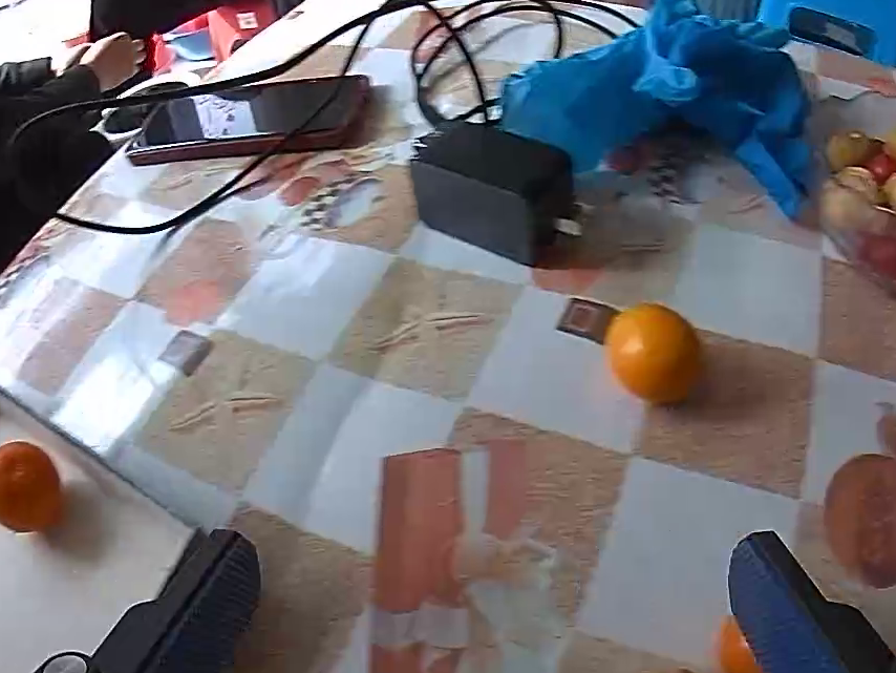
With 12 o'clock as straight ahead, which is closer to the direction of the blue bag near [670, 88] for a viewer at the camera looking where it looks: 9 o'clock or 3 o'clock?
3 o'clock.
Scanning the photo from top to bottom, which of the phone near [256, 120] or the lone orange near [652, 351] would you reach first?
The phone.
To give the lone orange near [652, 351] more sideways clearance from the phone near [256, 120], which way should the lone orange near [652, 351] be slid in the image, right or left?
Right.
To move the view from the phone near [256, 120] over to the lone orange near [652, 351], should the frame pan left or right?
Right.
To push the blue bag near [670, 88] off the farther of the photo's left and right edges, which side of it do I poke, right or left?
Right.
